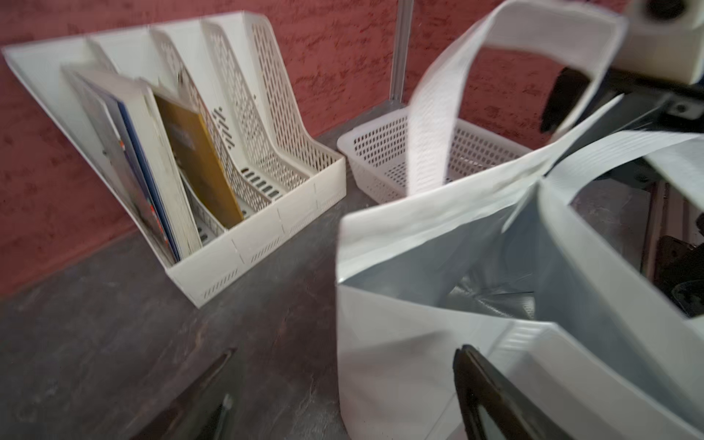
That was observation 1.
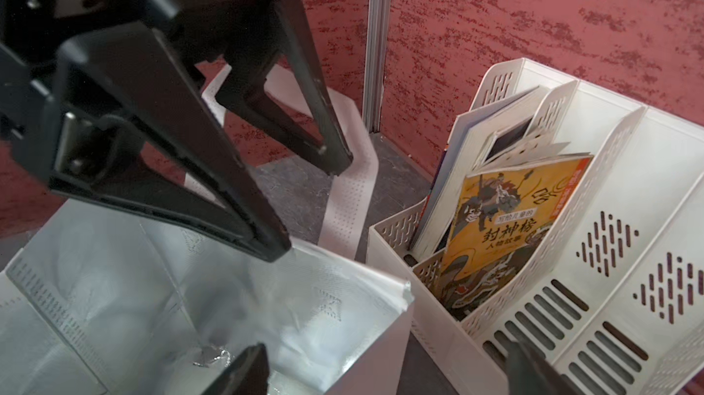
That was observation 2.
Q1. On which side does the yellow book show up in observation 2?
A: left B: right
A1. B

